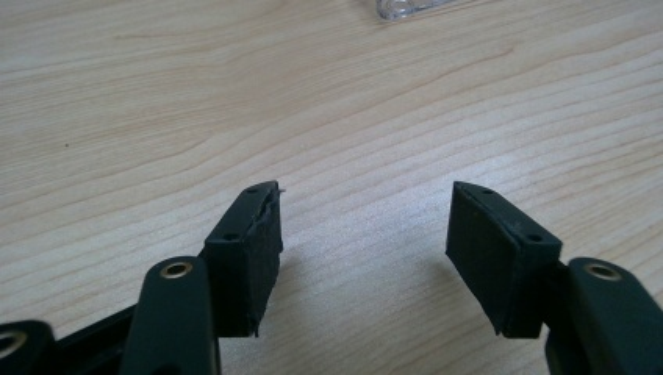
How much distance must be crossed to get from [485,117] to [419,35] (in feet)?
0.214

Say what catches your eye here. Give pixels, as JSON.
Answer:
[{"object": "organizer", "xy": [407, 7]}]

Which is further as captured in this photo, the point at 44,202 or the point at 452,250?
the point at 44,202

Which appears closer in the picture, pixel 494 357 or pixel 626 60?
pixel 494 357

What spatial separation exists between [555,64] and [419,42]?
0.220 ft

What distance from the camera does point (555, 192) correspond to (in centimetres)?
12.5

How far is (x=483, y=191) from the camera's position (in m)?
0.087

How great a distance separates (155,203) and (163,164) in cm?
1.9

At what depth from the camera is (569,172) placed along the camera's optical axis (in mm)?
130

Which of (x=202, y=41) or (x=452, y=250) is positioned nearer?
(x=452, y=250)

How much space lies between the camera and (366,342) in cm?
9.9

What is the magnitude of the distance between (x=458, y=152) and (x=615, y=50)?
0.112 meters

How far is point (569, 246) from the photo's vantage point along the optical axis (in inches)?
4.48

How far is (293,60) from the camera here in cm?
17.2

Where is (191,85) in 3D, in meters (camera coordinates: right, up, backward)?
(-0.068, 0.050, -0.164)

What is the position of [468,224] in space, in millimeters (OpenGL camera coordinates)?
(34, -9, -84)

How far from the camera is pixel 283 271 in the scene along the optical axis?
111mm

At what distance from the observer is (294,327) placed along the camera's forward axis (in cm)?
10.2
